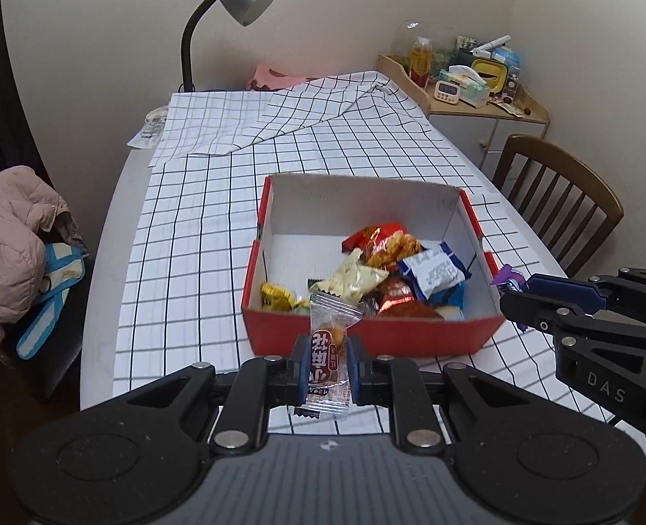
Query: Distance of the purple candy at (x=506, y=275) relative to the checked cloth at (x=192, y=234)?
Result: 46.1 centimetres
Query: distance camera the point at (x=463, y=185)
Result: 63.7 centimetres
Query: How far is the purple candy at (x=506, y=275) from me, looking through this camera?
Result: 18.3 centimetres
